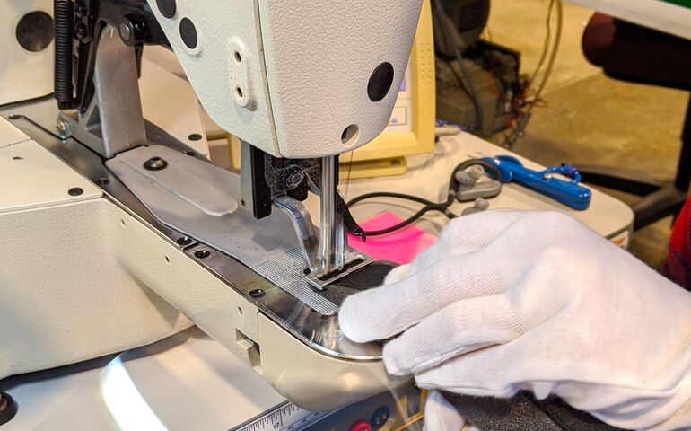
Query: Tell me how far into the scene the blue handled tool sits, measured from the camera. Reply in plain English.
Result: Somewhere near 40.2 inches.
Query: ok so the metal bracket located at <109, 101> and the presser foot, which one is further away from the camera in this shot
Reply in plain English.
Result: The metal bracket is further away.
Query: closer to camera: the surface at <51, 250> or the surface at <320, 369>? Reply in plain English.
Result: The surface at <320, 369> is closer to the camera.
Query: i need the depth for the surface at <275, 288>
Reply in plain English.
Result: It's roughly 29.1 inches from the lens.
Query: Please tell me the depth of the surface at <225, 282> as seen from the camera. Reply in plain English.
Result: Maybe 29.4 inches.
